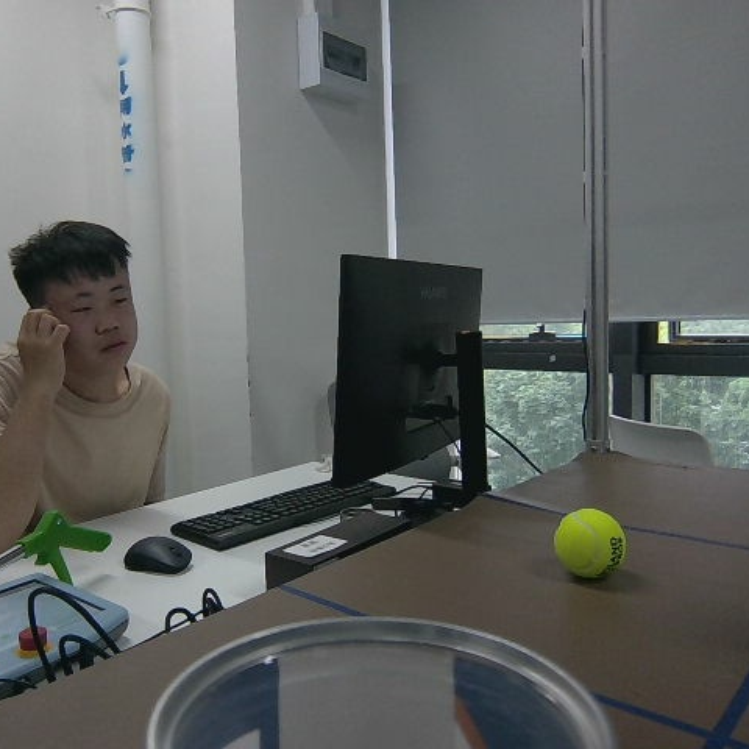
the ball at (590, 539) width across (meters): 0.067
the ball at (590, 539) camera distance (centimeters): 70.8
